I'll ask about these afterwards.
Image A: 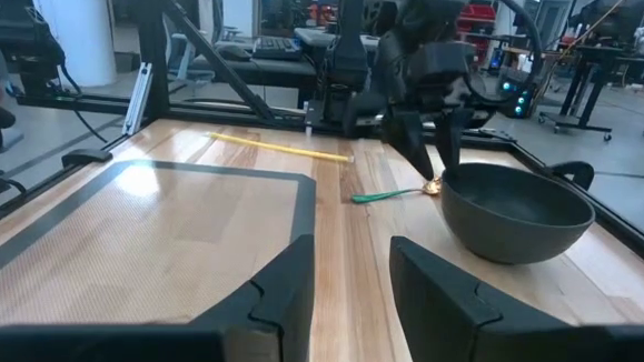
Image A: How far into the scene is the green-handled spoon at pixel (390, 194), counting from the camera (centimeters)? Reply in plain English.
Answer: The z-distance from the camera to the green-handled spoon at pixel (390, 194) is 50.9 centimetres.
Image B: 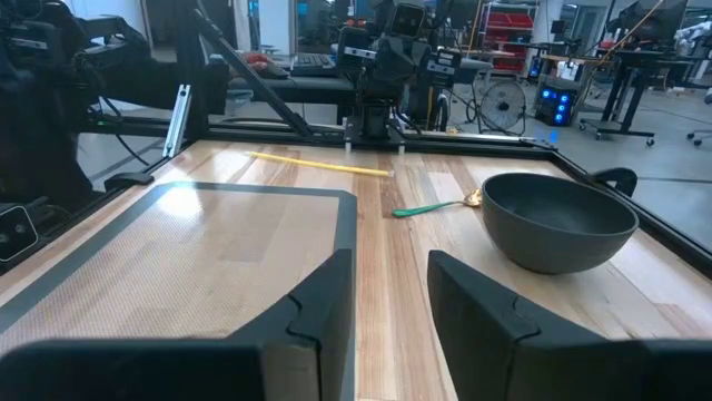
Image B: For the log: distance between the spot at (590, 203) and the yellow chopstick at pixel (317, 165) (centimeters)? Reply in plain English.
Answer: The Euclidean distance from the spot at (590, 203) to the yellow chopstick at pixel (317, 165) measures 41.2 centimetres.
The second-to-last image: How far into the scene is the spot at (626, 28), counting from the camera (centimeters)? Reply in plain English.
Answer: From where the picture was taken, the spot at (626, 28) is about 392.6 centimetres away.
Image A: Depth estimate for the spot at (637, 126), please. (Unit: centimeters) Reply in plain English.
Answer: The camera is separated from the spot at (637, 126) by 506.1 centimetres.
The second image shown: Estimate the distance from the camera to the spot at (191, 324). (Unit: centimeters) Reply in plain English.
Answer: The spot at (191, 324) sits 29.3 centimetres from the camera.
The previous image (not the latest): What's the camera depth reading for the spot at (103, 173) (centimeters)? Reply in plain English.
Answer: The camera is separated from the spot at (103, 173) by 48.8 centimetres.
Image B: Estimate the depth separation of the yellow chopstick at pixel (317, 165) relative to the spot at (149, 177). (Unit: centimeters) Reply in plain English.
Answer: Relative to the spot at (149, 177), the yellow chopstick at pixel (317, 165) is further back by 9.9 centimetres.
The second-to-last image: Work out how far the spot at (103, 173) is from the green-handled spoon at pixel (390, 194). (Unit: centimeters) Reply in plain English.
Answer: Straight-line distance, the spot at (103, 173) to the green-handled spoon at pixel (390, 194): 39.6 centimetres.
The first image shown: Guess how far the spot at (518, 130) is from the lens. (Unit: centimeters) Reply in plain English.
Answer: In camera coordinates, the spot at (518, 130) has a depth of 454.3 centimetres.
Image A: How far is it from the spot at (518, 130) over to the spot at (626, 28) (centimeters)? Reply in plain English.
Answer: The estimated distance from the spot at (626, 28) to the spot at (518, 130) is 144.4 centimetres.
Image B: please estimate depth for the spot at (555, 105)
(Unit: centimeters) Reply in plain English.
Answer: The depth of the spot at (555, 105) is 462.3 centimetres.
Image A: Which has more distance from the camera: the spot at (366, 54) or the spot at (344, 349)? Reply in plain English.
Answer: Of the two, the spot at (344, 349) and the spot at (366, 54), the farther is the spot at (366, 54).
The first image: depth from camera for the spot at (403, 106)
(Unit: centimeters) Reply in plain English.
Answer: The depth of the spot at (403, 106) is 40.3 centimetres.
